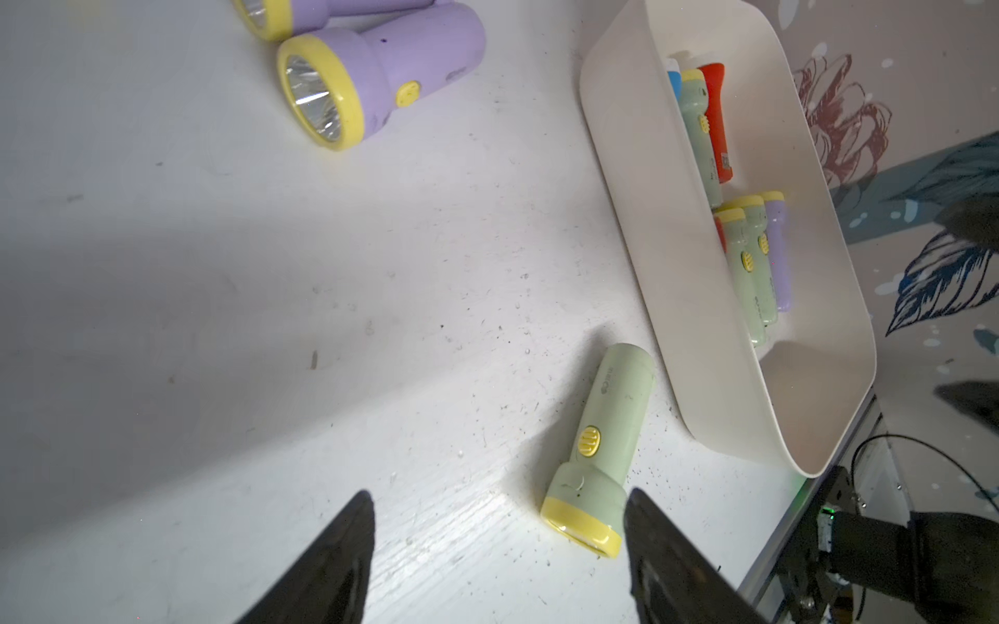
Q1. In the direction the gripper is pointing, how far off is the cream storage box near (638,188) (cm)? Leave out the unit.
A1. 21.7

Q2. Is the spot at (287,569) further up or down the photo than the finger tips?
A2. down

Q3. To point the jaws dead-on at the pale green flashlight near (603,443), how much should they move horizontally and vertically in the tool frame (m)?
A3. 0.064 right; 0.077 down

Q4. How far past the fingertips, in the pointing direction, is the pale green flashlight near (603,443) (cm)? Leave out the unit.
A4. 9.1

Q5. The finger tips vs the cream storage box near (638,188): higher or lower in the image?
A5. lower

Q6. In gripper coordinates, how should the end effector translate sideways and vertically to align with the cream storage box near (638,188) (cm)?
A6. 10.9 right; 4.1 up

